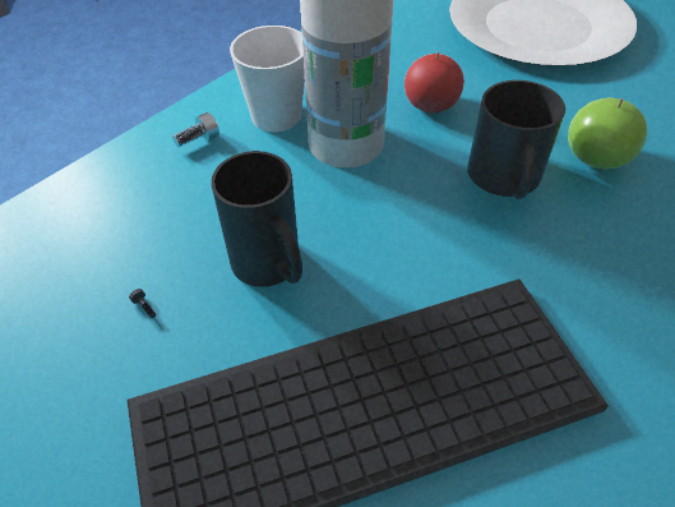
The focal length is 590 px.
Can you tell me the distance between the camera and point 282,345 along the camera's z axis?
20.52 inches

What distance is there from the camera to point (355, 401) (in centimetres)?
47.3

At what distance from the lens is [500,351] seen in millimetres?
498

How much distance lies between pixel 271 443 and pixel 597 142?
0.436m

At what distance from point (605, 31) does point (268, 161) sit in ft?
1.816

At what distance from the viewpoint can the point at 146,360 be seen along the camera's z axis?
0.512 meters

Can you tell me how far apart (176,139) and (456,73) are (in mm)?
327

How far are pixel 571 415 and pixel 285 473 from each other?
222 millimetres

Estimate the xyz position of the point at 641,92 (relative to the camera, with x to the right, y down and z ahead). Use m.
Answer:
(0.368, -0.197, 0.740)

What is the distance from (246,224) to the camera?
0.491 m

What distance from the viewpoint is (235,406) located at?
47.1cm

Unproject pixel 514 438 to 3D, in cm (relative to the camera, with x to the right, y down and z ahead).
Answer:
(13.2, 13.9, 45.7)

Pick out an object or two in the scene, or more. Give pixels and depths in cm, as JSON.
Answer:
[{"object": "mug", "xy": [514, 143], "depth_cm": 57.7}, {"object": "plate", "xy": [542, 18], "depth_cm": 84.2}, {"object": "keyboard", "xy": [347, 419], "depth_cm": 46.1}]

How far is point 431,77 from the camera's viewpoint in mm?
672

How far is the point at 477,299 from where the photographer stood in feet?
1.740
